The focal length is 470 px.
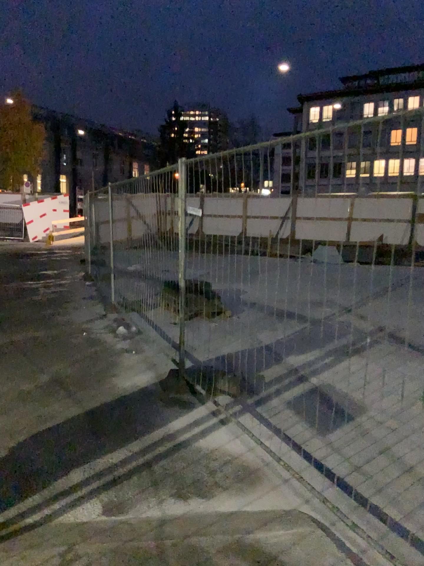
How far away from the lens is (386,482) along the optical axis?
2709 millimetres

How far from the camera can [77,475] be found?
2.74m

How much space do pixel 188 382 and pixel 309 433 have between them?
3.75 ft

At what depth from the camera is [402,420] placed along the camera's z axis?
137 inches

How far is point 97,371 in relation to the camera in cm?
440

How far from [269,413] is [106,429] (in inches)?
47.8

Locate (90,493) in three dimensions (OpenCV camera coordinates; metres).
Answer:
(-0.66, 1.18, 2.57)

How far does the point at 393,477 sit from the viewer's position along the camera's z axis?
2.76 metres

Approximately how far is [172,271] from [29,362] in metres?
1.69

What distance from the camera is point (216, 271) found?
3412mm

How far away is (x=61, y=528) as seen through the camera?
2270 millimetres

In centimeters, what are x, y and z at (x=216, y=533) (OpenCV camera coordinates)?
(3, 121, 223)

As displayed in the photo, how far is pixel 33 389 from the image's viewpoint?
4.00m

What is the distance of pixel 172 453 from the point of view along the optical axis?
3.00 metres

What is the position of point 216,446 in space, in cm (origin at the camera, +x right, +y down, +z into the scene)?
(3, 111, 308)

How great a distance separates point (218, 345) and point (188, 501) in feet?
3.80

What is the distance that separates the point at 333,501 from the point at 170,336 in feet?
7.58
